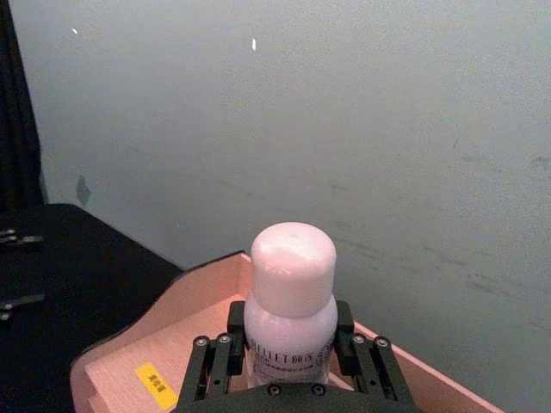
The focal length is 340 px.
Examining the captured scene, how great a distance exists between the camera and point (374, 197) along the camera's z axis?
350mm

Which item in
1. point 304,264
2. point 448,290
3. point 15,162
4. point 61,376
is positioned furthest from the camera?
point 15,162

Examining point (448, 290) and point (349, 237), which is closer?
point (448, 290)

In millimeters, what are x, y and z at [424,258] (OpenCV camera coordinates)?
(149, 51, 335)

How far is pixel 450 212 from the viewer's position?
0.31 m

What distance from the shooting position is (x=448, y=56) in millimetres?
279

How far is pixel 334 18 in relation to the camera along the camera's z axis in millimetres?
327

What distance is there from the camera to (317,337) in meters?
0.13

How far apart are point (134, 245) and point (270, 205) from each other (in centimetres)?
34.7

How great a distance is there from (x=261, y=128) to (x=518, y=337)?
337 mm

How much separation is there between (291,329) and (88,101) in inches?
27.10

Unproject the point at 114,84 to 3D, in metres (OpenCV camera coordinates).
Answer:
(-0.277, -0.213, 0.586)

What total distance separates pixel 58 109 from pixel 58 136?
0.07 metres

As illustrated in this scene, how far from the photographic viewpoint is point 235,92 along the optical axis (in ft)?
1.40

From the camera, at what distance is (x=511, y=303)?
29.7cm

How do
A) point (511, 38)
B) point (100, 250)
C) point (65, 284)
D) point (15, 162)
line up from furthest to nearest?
1. point (15, 162)
2. point (100, 250)
3. point (65, 284)
4. point (511, 38)

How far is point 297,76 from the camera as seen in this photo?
1.205ft

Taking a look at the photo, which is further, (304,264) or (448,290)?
(448,290)

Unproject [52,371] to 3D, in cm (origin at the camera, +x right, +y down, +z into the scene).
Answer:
(-24.5, 18.3, 37.4)

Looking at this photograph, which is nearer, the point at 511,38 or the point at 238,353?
the point at 238,353

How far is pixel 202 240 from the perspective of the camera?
0.55 meters

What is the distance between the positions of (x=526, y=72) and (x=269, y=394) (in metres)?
0.29

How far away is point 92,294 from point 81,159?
1.184 feet
